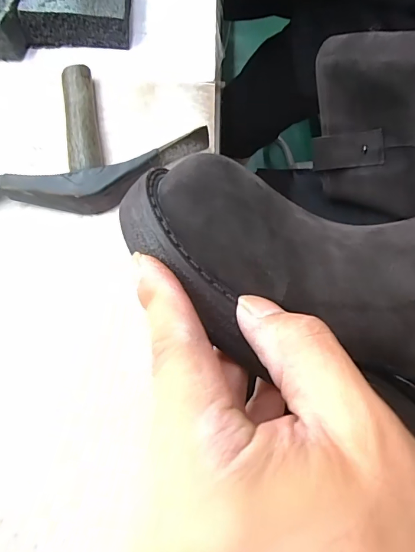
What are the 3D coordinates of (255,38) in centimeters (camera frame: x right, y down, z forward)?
(16.3, -81.8, 131.7)

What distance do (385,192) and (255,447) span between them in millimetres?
353

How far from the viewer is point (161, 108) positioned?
0.32 m

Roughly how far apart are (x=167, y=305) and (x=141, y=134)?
0.22 m

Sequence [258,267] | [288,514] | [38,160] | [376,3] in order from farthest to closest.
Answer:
1. [376,3]
2. [38,160]
3. [258,267]
4. [288,514]

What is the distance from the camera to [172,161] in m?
0.29

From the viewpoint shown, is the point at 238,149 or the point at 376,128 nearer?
the point at 376,128

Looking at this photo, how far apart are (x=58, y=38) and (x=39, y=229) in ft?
0.59

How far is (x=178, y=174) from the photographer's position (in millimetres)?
167

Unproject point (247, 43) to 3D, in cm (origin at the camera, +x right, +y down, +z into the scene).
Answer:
(13.7, -80.4, 132.4)

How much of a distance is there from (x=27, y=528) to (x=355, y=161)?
1.268ft

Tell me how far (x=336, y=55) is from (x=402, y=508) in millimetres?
377

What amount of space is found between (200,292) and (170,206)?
1.45 inches

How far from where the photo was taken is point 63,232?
0.944 feet

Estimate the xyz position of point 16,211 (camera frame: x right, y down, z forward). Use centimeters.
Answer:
(-13.6, -4.8, 29.0)

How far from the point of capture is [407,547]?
9.9 cm

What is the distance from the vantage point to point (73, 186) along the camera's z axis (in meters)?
0.27

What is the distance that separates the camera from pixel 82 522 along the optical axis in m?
0.23

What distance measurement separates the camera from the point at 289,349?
0.428 feet

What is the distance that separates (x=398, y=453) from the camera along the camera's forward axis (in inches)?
4.38

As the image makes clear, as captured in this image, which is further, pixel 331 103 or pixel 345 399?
pixel 331 103

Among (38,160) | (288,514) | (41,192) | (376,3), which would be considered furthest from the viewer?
(376,3)

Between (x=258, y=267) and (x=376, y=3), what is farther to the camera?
(x=376, y=3)
